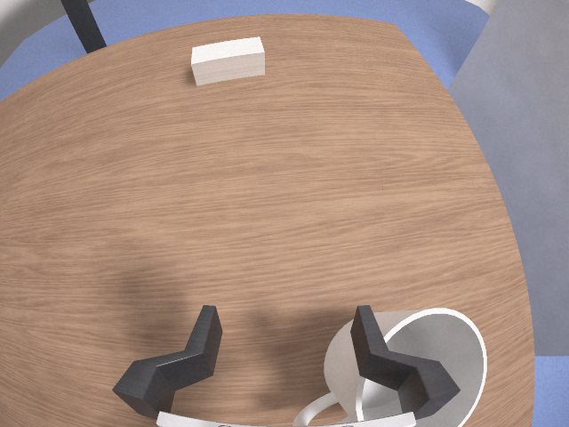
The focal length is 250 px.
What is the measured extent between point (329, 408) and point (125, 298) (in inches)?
7.92

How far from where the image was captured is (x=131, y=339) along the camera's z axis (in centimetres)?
17.7

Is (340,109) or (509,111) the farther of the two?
(509,111)

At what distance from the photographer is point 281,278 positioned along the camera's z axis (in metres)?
0.206

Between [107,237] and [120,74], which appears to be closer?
[107,237]

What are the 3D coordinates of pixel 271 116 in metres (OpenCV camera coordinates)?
(-0.014, -0.109, 0.271)

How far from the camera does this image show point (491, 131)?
18.31 inches

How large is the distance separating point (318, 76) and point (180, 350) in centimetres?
34.6

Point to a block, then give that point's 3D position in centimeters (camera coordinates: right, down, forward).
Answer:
(228,60), at (-6.9, -18.6, 26.6)

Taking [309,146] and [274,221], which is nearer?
[274,221]

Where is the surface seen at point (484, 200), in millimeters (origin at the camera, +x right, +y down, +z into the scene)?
(244, -16, 243)

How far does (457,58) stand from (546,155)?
6.657 ft

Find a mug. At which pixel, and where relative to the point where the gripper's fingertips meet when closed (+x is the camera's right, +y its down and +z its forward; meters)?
(416, 340), offset (0.114, 0.061, 0.073)

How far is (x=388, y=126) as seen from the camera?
27.4cm

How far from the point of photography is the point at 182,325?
0.613 ft

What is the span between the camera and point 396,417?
0.060 m

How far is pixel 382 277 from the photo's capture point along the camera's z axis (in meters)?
0.208

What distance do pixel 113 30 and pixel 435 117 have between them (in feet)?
9.308

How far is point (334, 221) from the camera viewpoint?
0.227 meters
